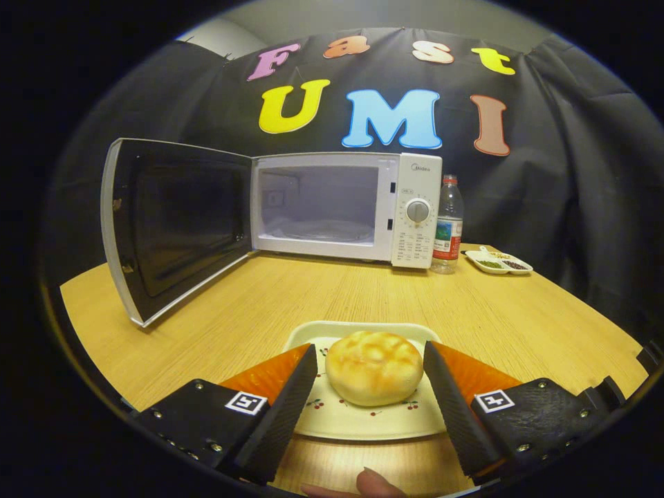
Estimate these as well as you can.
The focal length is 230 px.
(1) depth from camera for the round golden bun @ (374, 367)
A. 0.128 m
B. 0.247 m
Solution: A.
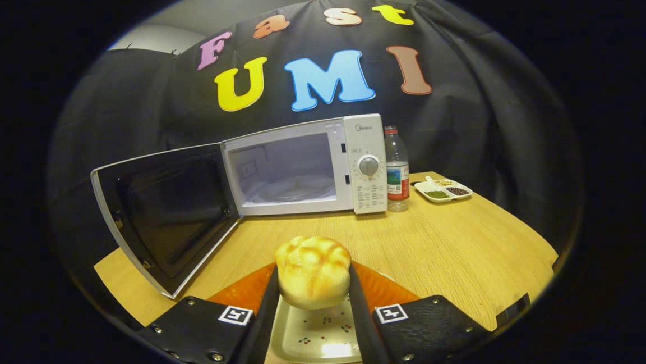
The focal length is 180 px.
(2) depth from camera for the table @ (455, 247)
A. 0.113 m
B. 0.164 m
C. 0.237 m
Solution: C.
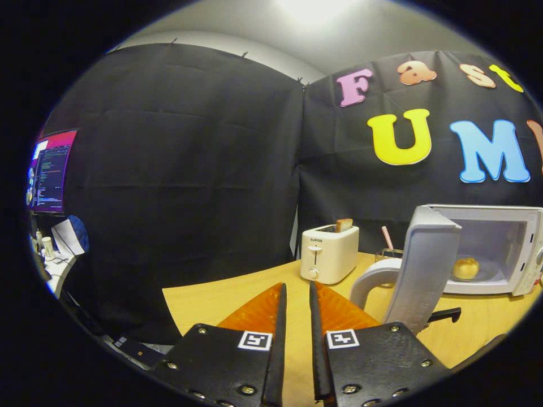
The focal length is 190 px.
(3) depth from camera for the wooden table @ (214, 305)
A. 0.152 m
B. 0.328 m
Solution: B.
